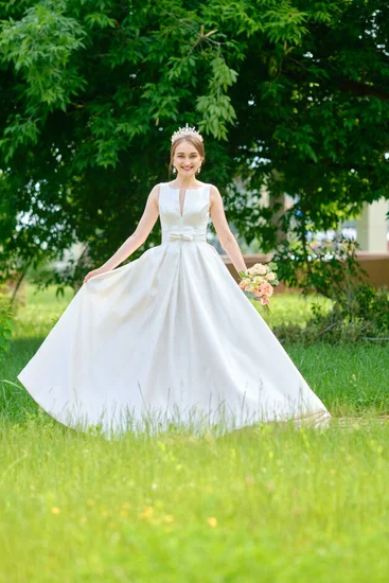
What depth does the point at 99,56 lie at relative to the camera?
17.8 metres

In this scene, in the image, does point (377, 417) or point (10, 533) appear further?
point (377, 417)

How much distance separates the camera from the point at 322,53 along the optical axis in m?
19.7

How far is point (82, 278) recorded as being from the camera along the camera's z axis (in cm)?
2336

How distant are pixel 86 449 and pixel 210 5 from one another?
348 inches

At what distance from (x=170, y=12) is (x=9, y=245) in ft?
22.9

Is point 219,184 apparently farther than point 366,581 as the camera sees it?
Yes

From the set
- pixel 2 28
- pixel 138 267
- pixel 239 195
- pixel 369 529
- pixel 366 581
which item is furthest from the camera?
pixel 239 195

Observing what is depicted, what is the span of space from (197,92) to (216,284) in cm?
743

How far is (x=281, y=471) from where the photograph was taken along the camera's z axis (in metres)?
7.39

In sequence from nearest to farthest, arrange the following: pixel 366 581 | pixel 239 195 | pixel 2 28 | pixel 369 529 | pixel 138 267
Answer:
pixel 366 581
pixel 369 529
pixel 138 267
pixel 2 28
pixel 239 195

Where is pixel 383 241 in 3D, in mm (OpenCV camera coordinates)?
(6218, -1659, 55166)

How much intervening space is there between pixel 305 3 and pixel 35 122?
305 cm

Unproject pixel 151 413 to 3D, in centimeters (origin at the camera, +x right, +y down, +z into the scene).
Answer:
(-26, 74, 1006)

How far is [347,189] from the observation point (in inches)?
832

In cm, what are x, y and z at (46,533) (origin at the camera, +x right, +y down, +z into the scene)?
(-54, 88, 610)

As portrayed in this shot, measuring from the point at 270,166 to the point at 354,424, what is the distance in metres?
11.3

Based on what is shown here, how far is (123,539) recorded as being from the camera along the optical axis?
232 inches

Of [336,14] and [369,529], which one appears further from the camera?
[336,14]

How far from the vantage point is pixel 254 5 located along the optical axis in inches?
656

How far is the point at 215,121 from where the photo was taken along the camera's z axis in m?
15.9

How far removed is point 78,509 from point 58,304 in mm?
39741

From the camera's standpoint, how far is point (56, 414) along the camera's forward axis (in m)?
10.3
